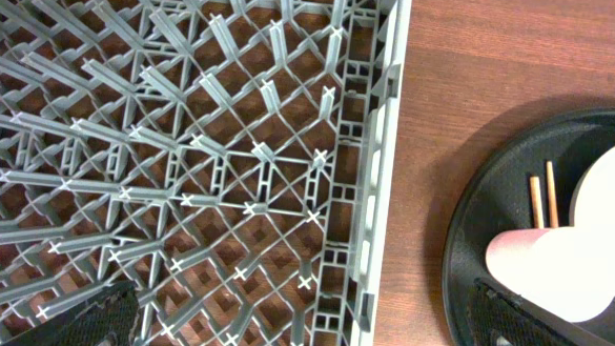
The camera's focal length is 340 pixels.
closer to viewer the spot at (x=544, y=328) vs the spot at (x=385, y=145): spot at (x=544, y=328)
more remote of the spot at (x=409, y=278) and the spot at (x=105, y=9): spot at (x=409, y=278)
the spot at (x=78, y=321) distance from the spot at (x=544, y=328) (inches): 3.8
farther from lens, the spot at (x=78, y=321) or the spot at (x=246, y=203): spot at (x=246, y=203)
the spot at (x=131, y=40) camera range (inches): 14.1
